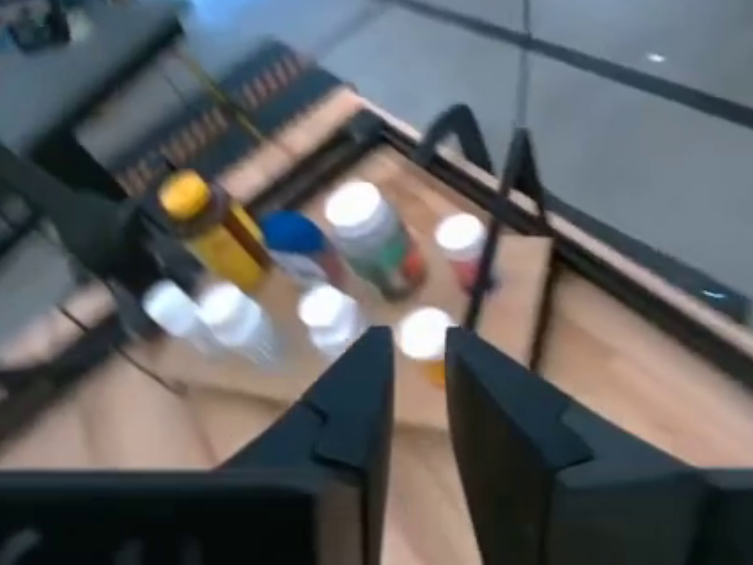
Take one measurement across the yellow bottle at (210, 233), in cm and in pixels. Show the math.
Real span ≈ 6.9 cm
Edge pixels: (192, 252), (240, 205)
Span in pixels = sqrt((240 - 192)^2 + (252 - 205)^2) = 67 px
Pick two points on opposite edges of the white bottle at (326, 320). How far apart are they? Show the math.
Real span ≈ 4.6 cm
Edge pixels: (310, 334), (351, 300)
Span in pixels = sqrt((351 - 310)^2 + (334 - 300)^2) = 53 px
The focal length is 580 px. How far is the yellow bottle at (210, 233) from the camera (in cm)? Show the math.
Distance from the camera = focal length * real span / span in pixels = 580 * 6.9 / 67 = 59.7 cm
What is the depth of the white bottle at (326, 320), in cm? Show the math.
Distance from the camera = focal length * real span / span in pixels = 580 * 4.6 / 53 = 50.3 cm
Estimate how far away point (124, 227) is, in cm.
65.5
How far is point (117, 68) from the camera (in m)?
1.032
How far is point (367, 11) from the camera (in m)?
2.892
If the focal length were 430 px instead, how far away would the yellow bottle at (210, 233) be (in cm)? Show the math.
Distance from the camera = focal length * real span / span in pixels = 430 * 6.9 / 67 = 44.3 cm
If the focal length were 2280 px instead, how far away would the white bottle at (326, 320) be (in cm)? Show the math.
Distance from the camera = focal length * real span / span in pixels = 2280 * 4.6 / 53 = 197.9 cm
